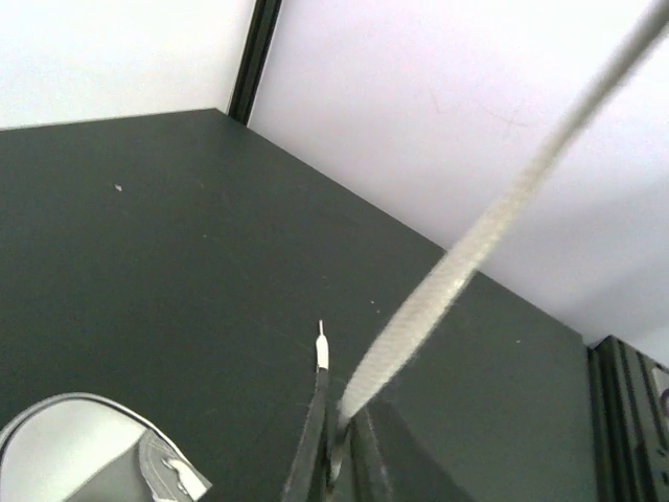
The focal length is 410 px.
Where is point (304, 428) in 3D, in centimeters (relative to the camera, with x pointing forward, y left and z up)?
(6.8, 0.5, -2.9)

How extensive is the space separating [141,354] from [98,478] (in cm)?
11.8

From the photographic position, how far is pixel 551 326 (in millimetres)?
581

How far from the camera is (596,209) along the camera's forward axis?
0.571 metres

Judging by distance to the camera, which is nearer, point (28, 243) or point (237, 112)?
point (28, 243)

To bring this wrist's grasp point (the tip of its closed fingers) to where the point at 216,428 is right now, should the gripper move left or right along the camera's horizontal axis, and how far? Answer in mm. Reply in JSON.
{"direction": "left", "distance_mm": 83}

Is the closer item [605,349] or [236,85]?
[605,349]

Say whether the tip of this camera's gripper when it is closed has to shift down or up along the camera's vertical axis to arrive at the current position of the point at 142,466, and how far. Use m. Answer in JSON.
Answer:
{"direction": "down", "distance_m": 0.073}

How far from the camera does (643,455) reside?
0.429 metres

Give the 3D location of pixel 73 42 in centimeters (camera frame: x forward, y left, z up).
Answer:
(47.6, 30.7, 24.8)

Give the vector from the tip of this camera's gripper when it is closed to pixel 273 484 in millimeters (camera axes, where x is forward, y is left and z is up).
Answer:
(-44, 8, 4)

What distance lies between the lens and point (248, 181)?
1.871ft

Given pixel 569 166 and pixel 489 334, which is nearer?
pixel 489 334

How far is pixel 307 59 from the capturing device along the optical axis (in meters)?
0.695

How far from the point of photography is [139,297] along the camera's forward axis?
34.4 cm

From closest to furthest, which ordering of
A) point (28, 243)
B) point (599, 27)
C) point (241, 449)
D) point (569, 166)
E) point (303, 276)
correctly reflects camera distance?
point (241, 449), point (28, 243), point (303, 276), point (599, 27), point (569, 166)

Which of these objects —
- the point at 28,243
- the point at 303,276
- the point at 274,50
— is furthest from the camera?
the point at 274,50

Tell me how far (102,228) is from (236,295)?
144 millimetres

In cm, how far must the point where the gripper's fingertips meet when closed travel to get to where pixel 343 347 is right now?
30.1

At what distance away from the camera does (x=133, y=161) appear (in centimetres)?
50.1

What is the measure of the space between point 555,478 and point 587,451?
7.1 centimetres

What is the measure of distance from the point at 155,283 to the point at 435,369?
0.926ft

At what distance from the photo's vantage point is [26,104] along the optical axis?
1.542 ft

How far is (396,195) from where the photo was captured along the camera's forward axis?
2.303 ft

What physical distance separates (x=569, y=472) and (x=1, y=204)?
1.886 feet

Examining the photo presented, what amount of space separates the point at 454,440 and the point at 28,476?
0.994 ft

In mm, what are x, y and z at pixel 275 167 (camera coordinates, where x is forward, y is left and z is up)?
(635, 92, 133)
